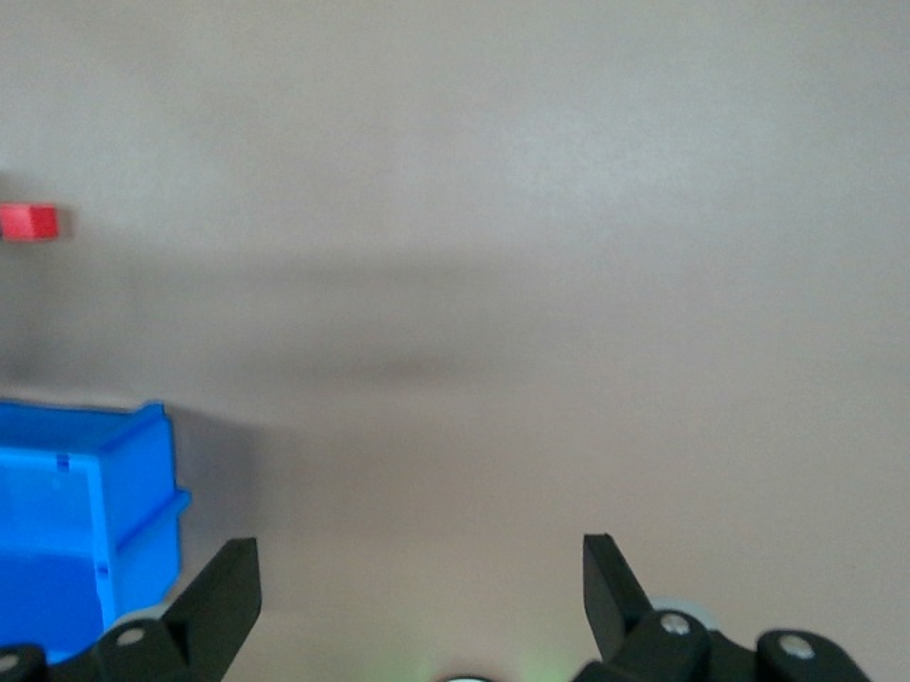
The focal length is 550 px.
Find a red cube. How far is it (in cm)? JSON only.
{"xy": [23, 220], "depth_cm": 58.6}
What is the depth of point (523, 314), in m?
0.599
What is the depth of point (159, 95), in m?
0.577
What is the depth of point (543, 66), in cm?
53.5
